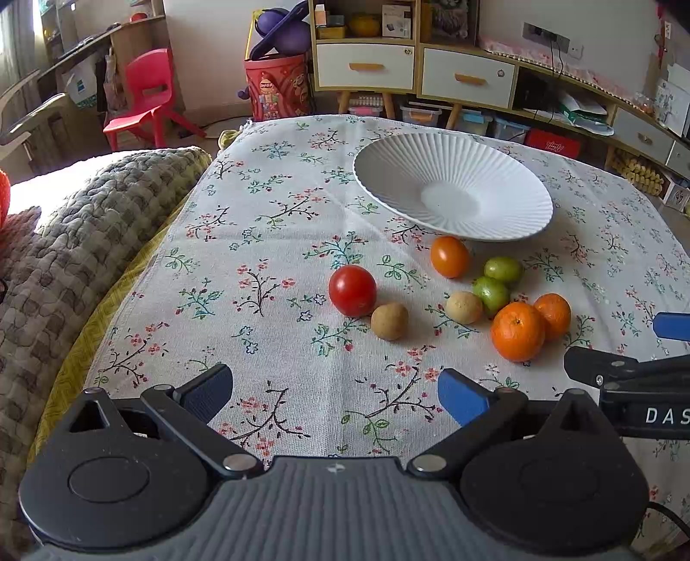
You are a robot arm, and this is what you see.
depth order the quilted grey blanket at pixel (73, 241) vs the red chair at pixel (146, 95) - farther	the red chair
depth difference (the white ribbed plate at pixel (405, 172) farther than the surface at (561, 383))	14.6 centimetres
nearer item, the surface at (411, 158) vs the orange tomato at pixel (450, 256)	the orange tomato at pixel (450, 256)
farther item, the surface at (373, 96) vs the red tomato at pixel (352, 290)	the surface at (373, 96)
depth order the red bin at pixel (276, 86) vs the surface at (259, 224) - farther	the red bin at pixel (276, 86)
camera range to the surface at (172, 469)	5.2 centimetres
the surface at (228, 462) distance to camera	6.0 centimetres
